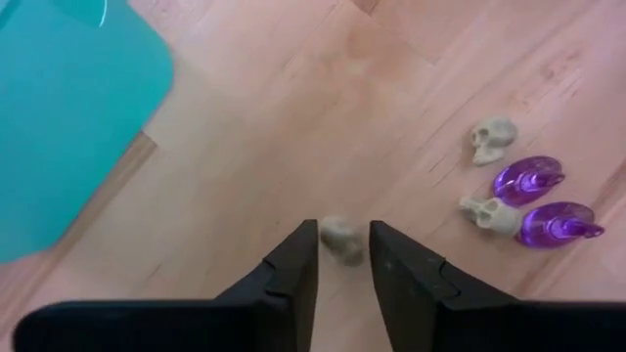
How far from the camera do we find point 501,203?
0.340 ft

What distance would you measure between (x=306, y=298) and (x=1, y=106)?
0.092 m

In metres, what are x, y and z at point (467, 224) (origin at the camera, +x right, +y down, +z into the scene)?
(0.055, 0.016, 0.115)

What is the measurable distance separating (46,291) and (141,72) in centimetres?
10.6

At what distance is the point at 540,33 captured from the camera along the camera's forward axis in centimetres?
11.4

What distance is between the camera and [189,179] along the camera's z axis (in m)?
0.130

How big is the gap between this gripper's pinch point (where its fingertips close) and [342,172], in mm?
25

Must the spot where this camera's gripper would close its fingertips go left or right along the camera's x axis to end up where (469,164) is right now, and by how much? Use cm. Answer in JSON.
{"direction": "right", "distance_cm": 4.6}

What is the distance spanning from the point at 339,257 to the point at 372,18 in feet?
0.306

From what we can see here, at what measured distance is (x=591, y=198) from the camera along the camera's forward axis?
11.0cm

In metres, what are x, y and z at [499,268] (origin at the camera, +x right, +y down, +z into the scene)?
(0.066, 0.032, 0.113)

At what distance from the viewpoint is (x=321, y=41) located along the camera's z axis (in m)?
0.125

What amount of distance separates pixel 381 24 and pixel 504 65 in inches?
1.87

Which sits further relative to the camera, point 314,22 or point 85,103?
point 314,22

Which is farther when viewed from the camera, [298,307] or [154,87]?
[154,87]

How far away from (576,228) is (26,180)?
0.183 metres

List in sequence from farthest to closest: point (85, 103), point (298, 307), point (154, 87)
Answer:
1. point (154, 87)
2. point (85, 103)
3. point (298, 307)

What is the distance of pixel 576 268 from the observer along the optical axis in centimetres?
10.9

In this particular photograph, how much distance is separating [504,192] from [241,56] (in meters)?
0.113

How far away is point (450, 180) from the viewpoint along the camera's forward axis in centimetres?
11.6

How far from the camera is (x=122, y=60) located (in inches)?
4.12

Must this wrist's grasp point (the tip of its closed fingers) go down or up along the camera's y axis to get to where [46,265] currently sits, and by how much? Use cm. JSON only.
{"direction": "down", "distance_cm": 1.9}

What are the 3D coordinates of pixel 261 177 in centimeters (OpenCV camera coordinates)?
(-2.1, -0.1, 12.6)

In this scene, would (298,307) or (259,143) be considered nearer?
(298,307)

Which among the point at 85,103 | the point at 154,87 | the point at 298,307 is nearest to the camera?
the point at 298,307

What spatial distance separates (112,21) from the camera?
0.093 m

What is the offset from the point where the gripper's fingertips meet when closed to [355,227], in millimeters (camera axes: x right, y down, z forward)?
(5, -1, 11)
